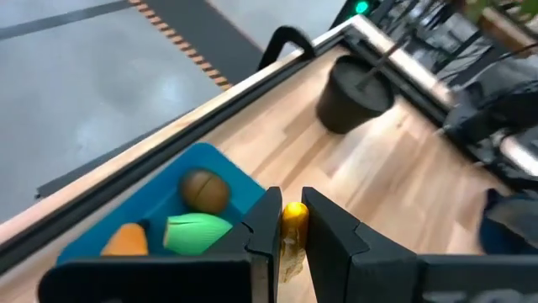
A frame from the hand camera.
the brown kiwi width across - 2 in
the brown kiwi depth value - 12 in
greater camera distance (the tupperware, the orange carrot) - the tupperware
